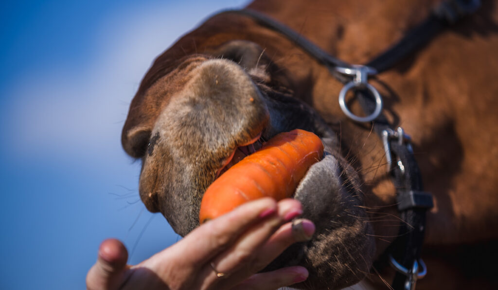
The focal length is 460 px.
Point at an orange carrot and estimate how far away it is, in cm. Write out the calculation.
Pixel: (263, 173)
Opposite edges: (200, 211), (320, 140)
Apparent size = √((320 - 200)² + (211 - 140)²) = 139 px
Actual size ≈ 8.7 cm
Depth = focal length · actual size / apparent size = 460 · 8.7 / 139 = 28.8 cm
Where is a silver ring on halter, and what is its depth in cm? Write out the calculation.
Pixel: (359, 84)
Opposite edges: (353, 65), (366, 121)
Apparent size = √((366 - 353)² + (121 - 65)²) = 57 px
Actual size ≈ 5.3 cm
Depth = focal length · actual size / apparent size = 460 · 5.3 / 57 = 42.8 cm
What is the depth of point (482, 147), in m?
0.461
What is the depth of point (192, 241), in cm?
24.1
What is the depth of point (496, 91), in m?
0.466
